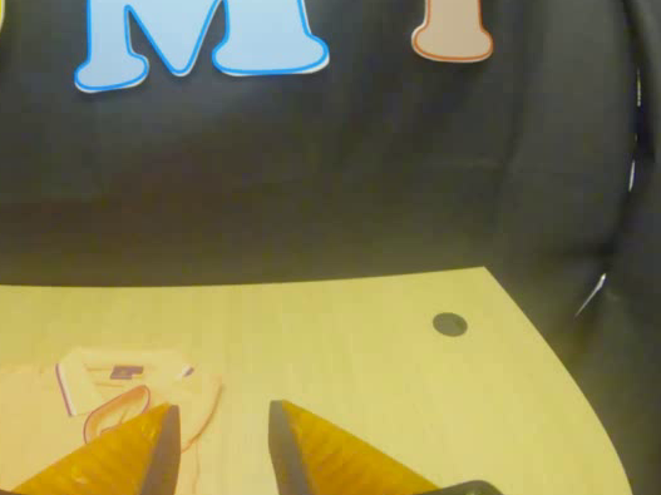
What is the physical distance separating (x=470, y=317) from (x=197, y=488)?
46.0 centimetres

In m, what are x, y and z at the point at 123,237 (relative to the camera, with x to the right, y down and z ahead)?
(-0.325, -0.017, 0.575)

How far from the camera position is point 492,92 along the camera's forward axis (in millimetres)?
571

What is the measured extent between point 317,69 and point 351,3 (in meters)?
0.126

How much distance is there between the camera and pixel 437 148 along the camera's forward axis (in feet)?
1.981

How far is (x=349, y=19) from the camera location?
0.478 meters

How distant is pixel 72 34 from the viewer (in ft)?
1.345

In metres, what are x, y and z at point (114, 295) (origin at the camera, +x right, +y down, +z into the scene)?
(-0.352, 0.094, 0.592)

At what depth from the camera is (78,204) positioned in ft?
1.749

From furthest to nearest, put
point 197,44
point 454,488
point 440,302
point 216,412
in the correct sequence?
1. point 440,302
2. point 197,44
3. point 216,412
4. point 454,488

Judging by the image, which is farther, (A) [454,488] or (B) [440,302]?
(B) [440,302]

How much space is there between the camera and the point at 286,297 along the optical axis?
631 millimetres

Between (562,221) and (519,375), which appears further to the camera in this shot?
(562,221)

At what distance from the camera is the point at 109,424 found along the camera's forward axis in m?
0.342

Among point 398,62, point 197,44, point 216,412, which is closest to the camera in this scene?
point 216,412

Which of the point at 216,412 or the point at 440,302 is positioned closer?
the point at 216,412

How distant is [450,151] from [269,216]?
12.36 inches

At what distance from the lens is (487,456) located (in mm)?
357

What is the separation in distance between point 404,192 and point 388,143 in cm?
9.4

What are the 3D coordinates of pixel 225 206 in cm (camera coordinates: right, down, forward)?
(-15.6, -7.1, 58.4)

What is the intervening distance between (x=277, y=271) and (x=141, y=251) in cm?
22.8

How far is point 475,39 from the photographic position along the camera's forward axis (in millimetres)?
519

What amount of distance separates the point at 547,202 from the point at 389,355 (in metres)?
0.421
